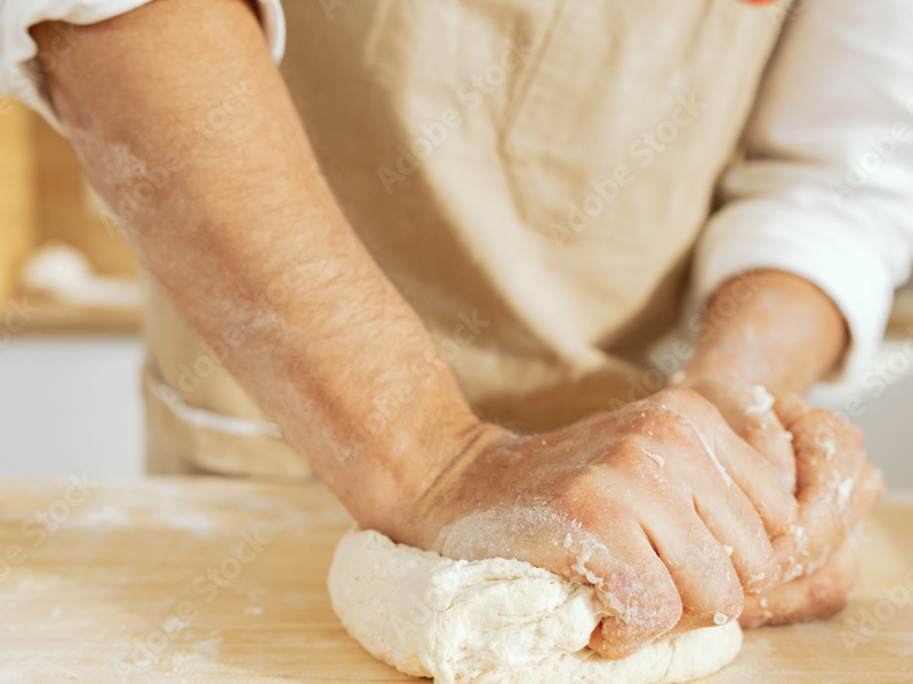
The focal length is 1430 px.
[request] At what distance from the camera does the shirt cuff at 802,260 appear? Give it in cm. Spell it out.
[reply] seventy-seven centimetres
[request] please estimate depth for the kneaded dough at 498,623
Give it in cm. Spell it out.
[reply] fifty-six centimetres
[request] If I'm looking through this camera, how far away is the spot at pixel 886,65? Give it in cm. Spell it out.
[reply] eighty centimetres
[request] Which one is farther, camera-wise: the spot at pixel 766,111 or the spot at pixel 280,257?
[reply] the spot at pixel 766,111
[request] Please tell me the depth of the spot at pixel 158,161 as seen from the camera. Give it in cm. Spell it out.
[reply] fifty-eight centimetres
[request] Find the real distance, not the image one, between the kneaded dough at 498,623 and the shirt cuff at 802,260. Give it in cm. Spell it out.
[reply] thirty-one centimetres
